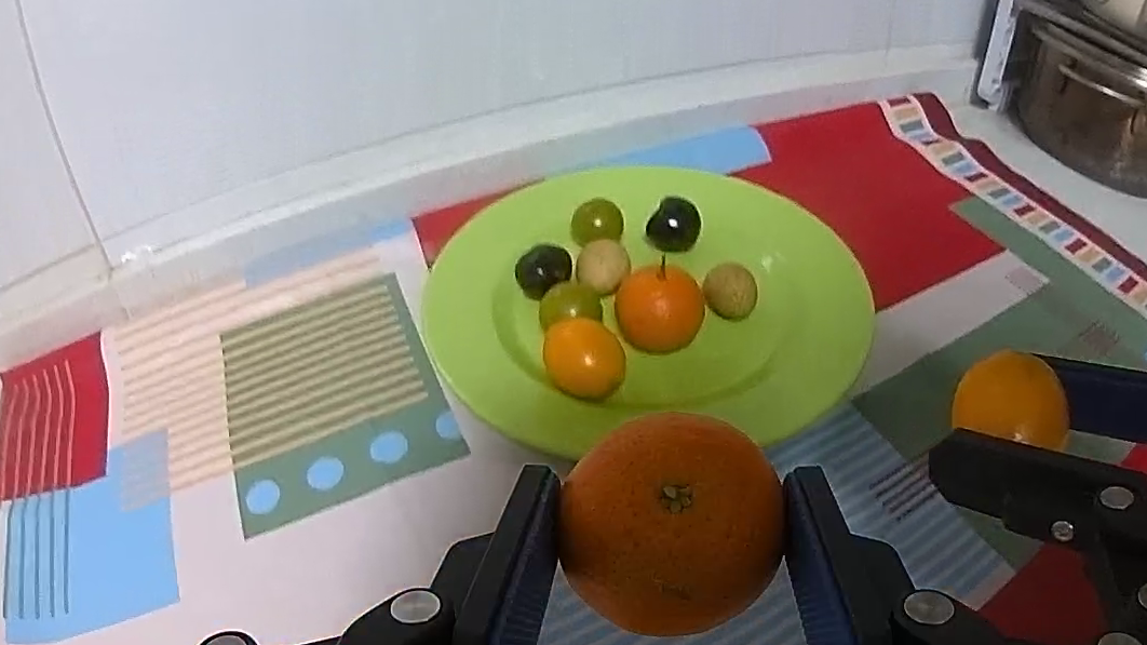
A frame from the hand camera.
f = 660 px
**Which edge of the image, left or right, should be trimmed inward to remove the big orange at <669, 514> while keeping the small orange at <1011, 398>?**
left

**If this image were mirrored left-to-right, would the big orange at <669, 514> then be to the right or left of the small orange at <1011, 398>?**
right

